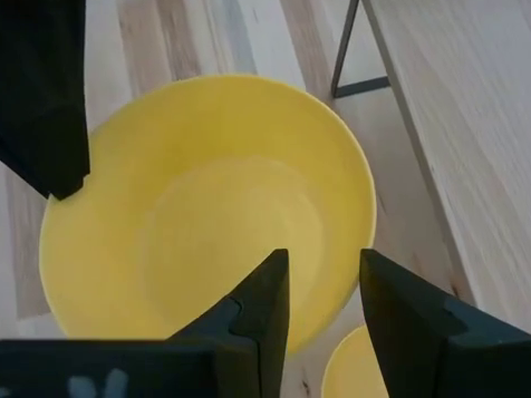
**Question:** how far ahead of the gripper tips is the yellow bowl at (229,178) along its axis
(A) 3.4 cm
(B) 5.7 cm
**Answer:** (B) 5.7 cm

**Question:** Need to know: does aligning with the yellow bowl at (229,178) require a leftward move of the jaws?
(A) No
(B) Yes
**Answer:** (B) Yes

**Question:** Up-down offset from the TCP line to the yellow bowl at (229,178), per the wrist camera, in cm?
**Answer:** Up 0.8 cm

